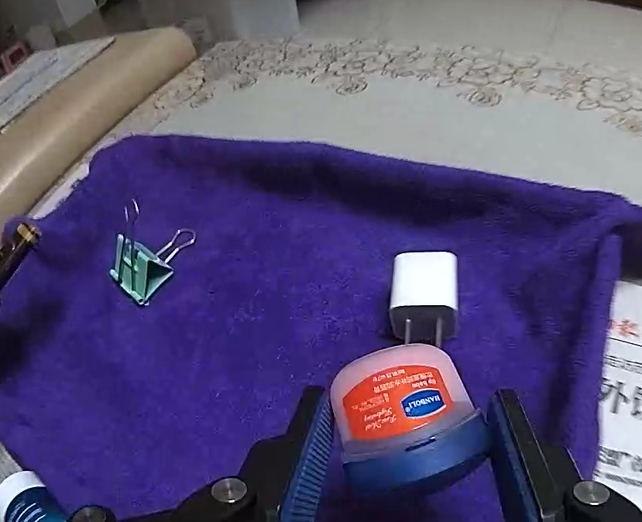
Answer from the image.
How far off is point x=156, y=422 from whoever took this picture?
Estimated at 20.5 centimeters.
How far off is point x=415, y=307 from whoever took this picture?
Estimated at 18.2 centimeters.
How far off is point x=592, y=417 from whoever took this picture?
Estimated at 12.9 centimeters.
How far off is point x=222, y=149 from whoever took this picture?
Estimated at 28.9 centimeters.
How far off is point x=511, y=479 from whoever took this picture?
Estimated at 7.9 centimeters.
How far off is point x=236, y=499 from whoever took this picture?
Estimated at 7.4 centimeters.
